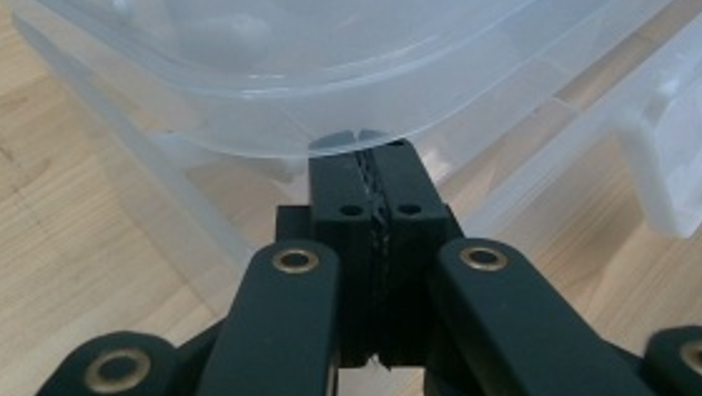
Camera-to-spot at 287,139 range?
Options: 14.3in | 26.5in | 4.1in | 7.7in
4.1in
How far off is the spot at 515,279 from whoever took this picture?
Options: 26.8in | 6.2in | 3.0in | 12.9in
3.0in
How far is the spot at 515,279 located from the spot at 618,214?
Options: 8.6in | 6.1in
8.6in
